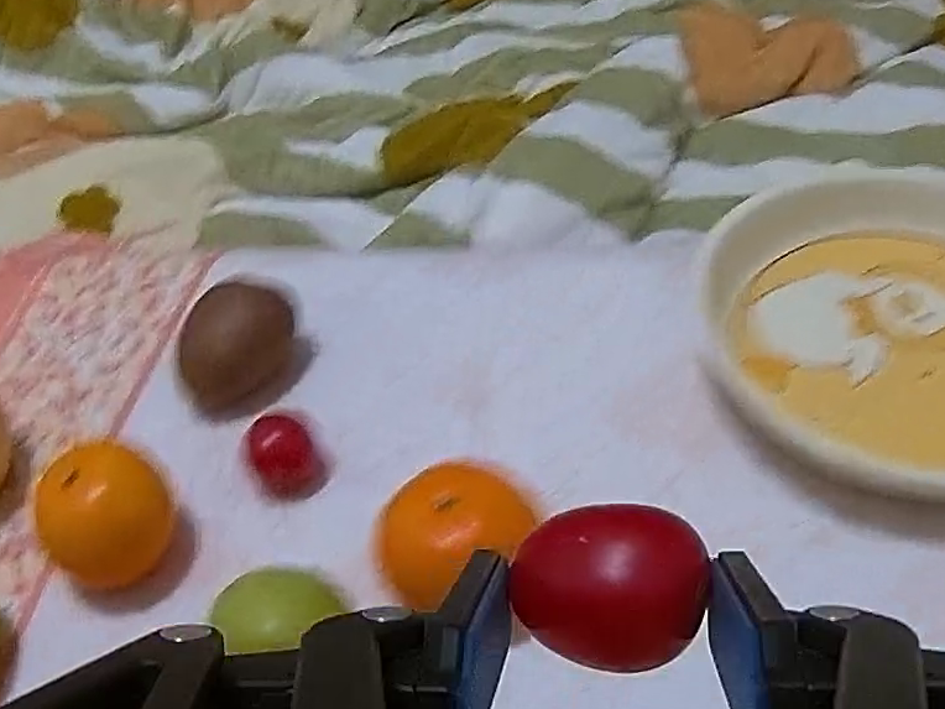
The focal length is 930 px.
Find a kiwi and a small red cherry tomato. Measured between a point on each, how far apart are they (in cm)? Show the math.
Kiwi: pixel (235, 343), depth ≈ 37.4 cm
Small red cherry tomato: pixel (278, 452), depth ≈ 34.1 cm
Gap across the image ≈ 5.3 cm
Depth gap = 37.4 − 34.1 = 3.3 cm
Total distance = √(gap across the image² + depth gap²) = √(5.3² + 3.3²) = 6.2 cm
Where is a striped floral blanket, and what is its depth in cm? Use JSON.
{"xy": [468, 89], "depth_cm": 96.8}
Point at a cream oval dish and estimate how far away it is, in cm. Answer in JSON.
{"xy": [925, 337], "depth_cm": 39.7}
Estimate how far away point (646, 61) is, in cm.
90.3
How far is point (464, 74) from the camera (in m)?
0.98
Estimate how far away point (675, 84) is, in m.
0.89
